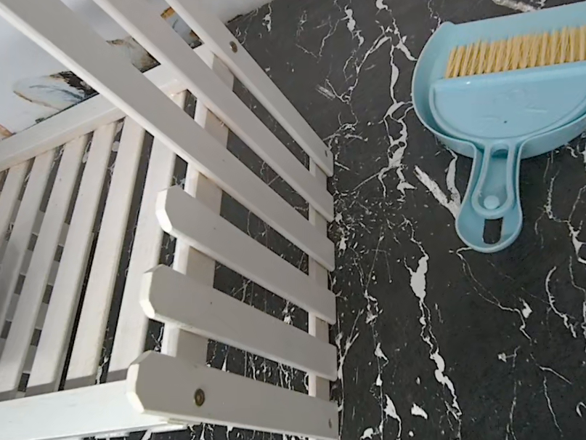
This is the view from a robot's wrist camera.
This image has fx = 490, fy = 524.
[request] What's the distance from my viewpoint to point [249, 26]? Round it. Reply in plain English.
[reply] Somewhere near 22 in.
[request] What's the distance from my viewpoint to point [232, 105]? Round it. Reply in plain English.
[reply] Somewhere near 11 in.
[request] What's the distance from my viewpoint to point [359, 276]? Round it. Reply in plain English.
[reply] Somewhere near 14 in.
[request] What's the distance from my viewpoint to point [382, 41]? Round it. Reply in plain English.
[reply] Somewhere near 17 in.
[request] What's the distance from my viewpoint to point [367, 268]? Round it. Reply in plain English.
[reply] Somewhere near 14 in.
